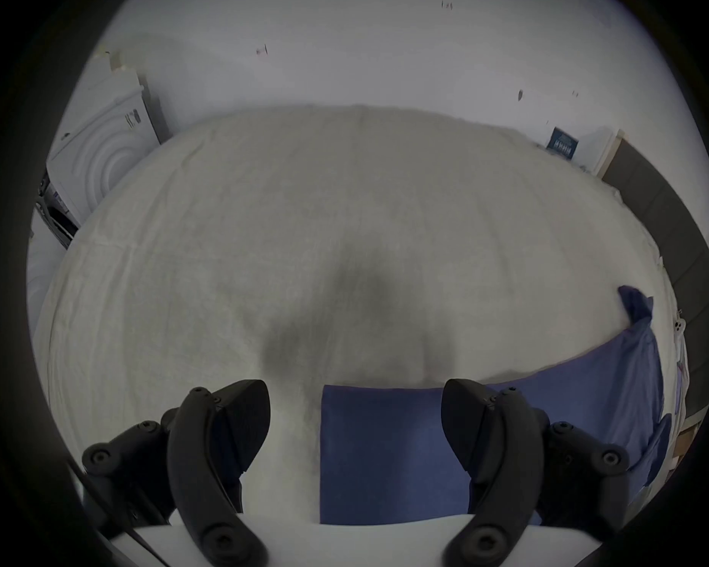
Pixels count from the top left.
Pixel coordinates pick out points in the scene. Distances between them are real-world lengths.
A straight line from pixel <507, 248> to pixel <409, 133> would be 0.331 m long.
The camera sees pixel <412, 436> at a depth of 0.117 m.
Pixel <237, 198> is at a depth of 0.244 m.
Along the optical axis, pixel <195, 184> is offset behind pixel <507, 248> by 0.075 m.
Measured from the camera, pixel <458, 243> is 0.201 m away.
The camera depth at pixel <218, 267> is 0.186 m.
In this image, the depth of pixel <409, 133> is roughly 0.374 m.
